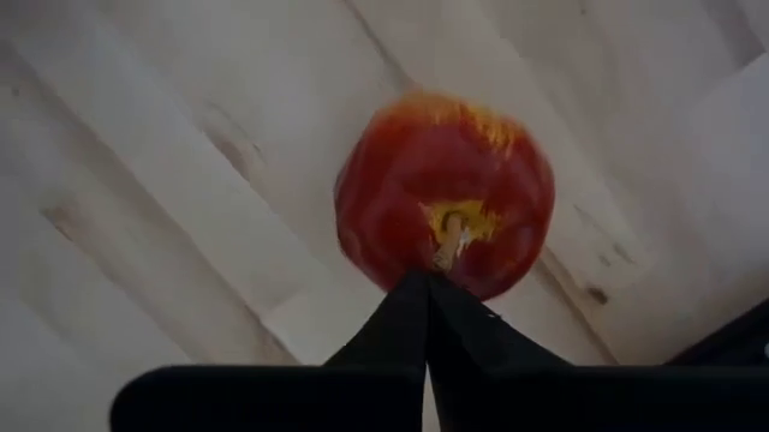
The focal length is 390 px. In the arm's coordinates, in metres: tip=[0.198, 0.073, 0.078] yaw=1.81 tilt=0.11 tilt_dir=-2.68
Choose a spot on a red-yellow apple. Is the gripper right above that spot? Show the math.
Red-yellow apple: at (445, 191)
Going straight down, the gripper lands at: (414, 209)
Gap right in the image ≈ 0.005 m
Gap up in the image ≈ 0.025 m
Image right, in the arm's axes = (cos(yaw), sin(yaw)) = (cos(1.81), sin(1.81)) = (-0.237, 0.972)
Image up, in the arm's axes = (-sin(yaw), cos(yaw)) = (-0.972, -0.237)
Move = gap right · image right + gap up · image up = 0.005 · (-0.237, 0.972) + 0.025 · (-0.972, -0.237) = (-0.025, -0.001) m
New position = tip + move = (0.198, 0.073) + (-0.025, -0.001) = (0.173, 0.072) m
Length of the move = √((-0.025)² + (-0.001)²) = 0.025 m
Lined up (within 0.02 m)? 0.025 ≥ 0.02, so no
